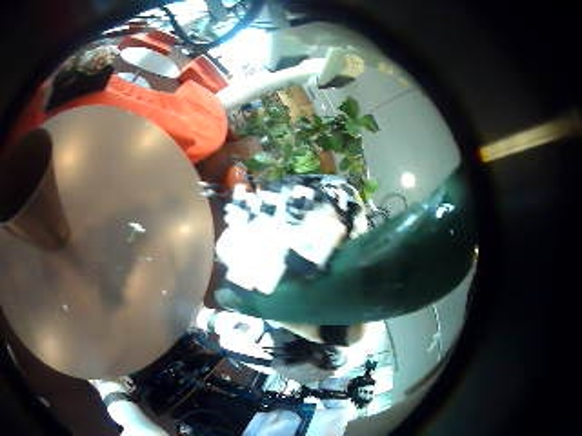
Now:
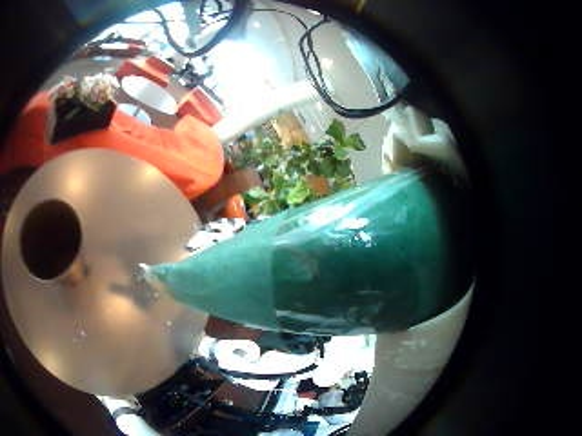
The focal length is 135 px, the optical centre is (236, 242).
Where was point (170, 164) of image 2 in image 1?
[169, 123]
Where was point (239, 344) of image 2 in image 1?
[241, 317]
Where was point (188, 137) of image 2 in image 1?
[189, 100]
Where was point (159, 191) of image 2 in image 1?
[158, 147]
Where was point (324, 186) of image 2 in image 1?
[333, 161]
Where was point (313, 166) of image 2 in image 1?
[323, 139]
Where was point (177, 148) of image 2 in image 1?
[177, 109]
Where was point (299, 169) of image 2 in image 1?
[307, 142]
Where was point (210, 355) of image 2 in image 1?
[209, 328]
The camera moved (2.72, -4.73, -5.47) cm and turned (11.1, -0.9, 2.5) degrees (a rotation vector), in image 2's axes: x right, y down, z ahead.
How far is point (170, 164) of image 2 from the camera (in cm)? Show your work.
Same point in image 1: (169, 123)
Lens distortion: too large to triangulate
Depth by eye ≈ 79.8 cm
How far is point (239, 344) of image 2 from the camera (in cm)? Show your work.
Same point in image 1: (241, 317)
Lens distortion: too large to triangulate
Depth by eye ≈ 44.0 cm
